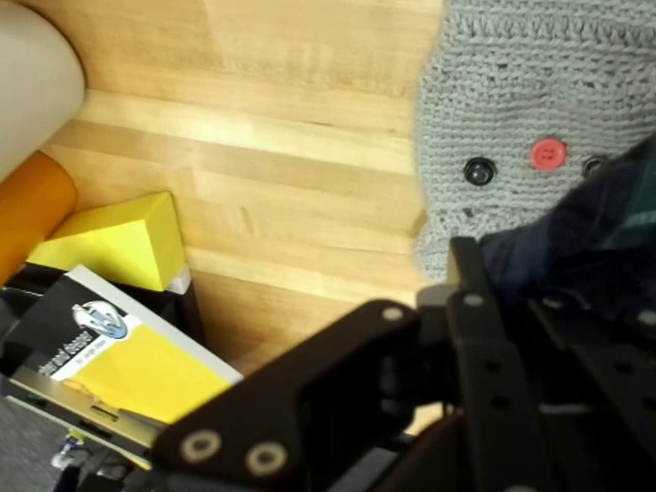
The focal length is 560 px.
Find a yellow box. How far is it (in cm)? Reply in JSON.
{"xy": [115, 242], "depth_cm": 40.8}
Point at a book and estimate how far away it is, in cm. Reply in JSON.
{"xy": [153, 369], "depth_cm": 44.8}
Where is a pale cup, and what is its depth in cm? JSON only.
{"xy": [8, 79], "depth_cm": 30.2}
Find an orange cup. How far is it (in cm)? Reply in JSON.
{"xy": [16, 210], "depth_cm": 38.8}
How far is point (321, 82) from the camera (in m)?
0.328
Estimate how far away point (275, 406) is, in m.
0.091
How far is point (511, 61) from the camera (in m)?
0.282
